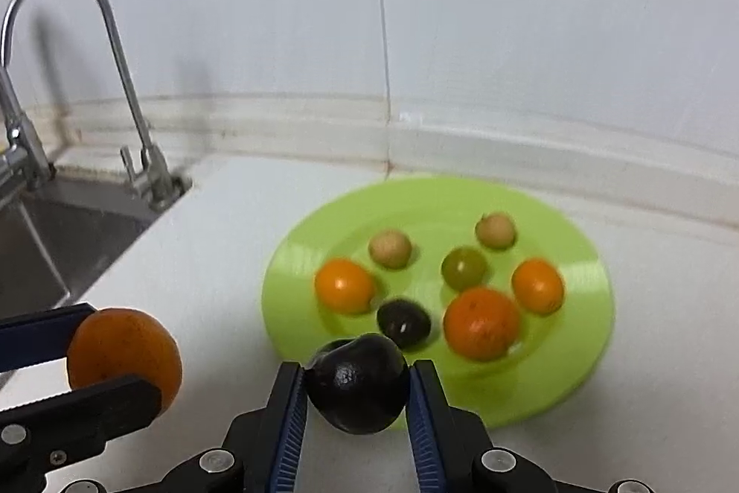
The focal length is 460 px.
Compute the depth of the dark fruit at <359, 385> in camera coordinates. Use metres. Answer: Approximately 0.106 metres
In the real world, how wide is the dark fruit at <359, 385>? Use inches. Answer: Approximately 1.0 inches
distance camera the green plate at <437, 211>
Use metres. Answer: Approximately 0.340 metres
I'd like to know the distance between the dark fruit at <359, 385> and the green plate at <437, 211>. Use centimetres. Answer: Approximately 24.9 centimetres
